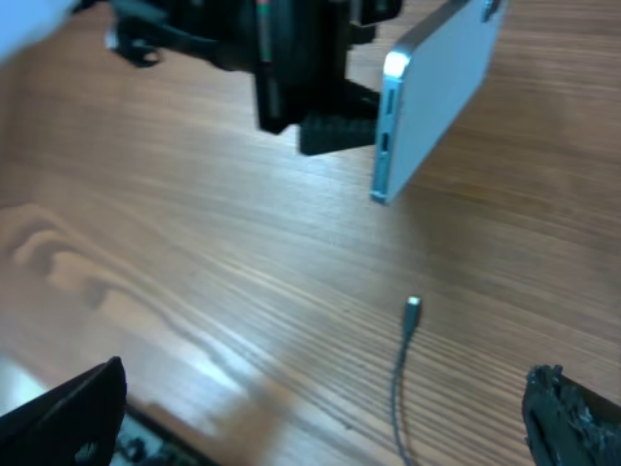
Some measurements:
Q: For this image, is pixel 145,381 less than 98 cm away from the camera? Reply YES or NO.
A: YES.
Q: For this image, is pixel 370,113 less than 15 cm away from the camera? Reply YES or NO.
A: NO.
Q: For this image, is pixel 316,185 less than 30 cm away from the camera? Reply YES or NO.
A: NO.
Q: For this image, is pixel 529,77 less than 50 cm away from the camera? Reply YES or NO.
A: YES.
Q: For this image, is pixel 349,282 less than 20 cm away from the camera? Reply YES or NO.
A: NO.
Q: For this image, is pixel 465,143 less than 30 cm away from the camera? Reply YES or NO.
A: NO.
